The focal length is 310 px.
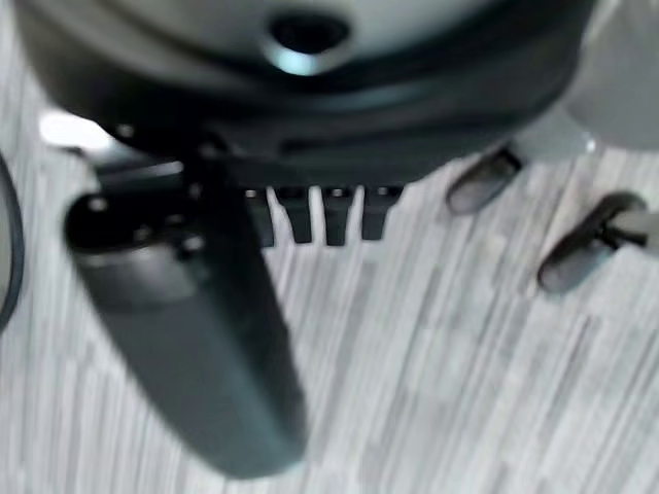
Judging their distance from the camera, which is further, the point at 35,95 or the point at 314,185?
the point at 35,95

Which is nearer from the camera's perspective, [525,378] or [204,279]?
[204,279]

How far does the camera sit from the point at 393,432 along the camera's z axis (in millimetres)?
629

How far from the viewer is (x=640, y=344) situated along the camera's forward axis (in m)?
0.528

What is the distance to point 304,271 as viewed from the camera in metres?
0.614

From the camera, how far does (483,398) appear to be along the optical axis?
0.586 m

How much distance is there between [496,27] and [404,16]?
0.46 inches

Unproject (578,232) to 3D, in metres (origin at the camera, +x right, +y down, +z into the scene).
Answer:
(0.417, -0.043, 0.521)

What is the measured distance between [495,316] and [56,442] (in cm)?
117.1

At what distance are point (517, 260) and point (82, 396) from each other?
1051 millimetres

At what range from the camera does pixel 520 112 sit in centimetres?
5.1

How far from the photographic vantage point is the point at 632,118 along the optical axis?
0.213 meters

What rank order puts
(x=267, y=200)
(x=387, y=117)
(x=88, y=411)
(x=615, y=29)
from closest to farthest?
(x=387, y=117) < (x=267, y=200) < (x=615, y=29) < (x=88, y=411)

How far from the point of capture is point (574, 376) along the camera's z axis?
55.7 cm

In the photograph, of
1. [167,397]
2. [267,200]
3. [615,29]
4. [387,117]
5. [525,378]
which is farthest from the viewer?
[525,378]

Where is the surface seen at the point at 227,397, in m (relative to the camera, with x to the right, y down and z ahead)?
(-0.023, 0.032, 0.070)

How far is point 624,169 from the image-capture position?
493mm

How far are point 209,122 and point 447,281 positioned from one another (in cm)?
57.1

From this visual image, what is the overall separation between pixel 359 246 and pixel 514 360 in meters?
0.349

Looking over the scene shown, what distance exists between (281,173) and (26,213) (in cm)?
97.9

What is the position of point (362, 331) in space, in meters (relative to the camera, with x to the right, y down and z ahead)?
(0.067, 0.145, 0.609)

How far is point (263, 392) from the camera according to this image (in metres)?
0.073

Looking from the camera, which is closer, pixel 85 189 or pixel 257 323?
pixel 257 323
